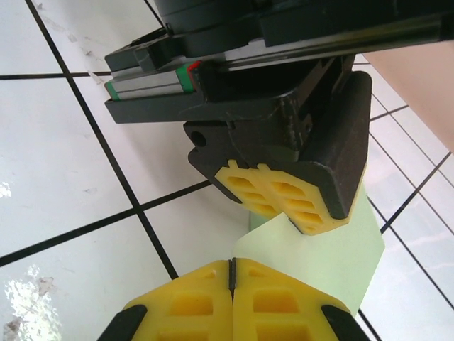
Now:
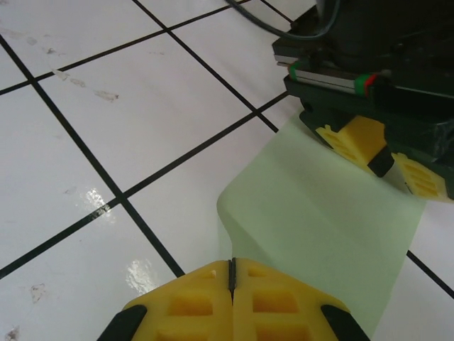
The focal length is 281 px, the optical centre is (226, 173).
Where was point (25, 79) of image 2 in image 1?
[61, 71]
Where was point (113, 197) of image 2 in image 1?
[131, 206]
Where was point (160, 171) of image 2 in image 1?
[175, 193]
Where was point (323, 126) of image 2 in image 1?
moved
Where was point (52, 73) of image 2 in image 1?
[88, 74]
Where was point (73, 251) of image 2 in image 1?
[86, 251]
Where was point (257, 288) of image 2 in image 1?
on the gripper
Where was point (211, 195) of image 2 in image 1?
[216, 225]
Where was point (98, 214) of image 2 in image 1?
[114, 219]
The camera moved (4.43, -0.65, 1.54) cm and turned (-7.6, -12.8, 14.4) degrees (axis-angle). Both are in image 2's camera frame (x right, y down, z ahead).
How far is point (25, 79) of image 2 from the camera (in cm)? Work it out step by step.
In image 1: (61, 71)
Lens distortion: small
Without the rotation = (61, 71) rotated by (7.6, 12.8, -14.4) degrees = (108, 76)
Disparity in x = 108 - 25 = 83 px
Pixels from centre = 108 - 226 = -118 px
Depth = (focal length * move right - pixels from centre * move ahead) / disparity = (281 * 4.43 - (-118) * 1.54) / 83 = (1244.83 - (-181.72)) / 83 = 1426.55 / 83 = 17.2 cm
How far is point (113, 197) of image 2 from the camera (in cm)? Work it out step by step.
In image 1: (131, 206)
Lens distortion: small
Without the rotation = (131, 206) rotated by (7.6, 12.8, -14.4) degrees = (203, 182)
Disparity in x = 203 - 113 = 90 px
Pixels from centre = 203 - 226 = -23 px
Depth = (focal length * move right - pixels from centre * move ahead) / disparity = (281 * 4.43 - (-23) * 1.54) / 90 = (1244.83 - (-35.42)) / 90 = 1280.25 / 90 = 14.2 cm
